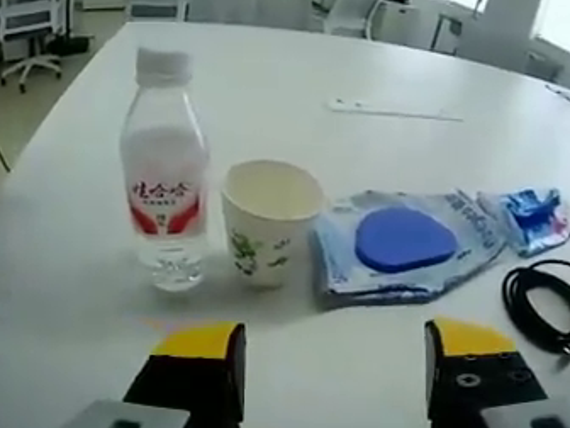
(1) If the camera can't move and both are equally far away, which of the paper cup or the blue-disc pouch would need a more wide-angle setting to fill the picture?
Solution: the blue-disc pouch
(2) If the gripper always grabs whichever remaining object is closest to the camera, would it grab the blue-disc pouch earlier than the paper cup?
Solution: no
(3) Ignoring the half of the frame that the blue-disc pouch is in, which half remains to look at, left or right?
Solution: left
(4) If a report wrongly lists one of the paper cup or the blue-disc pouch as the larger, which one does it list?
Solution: the paper cup
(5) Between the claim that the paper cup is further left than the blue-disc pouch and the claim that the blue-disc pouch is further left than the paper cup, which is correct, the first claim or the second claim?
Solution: the first claim
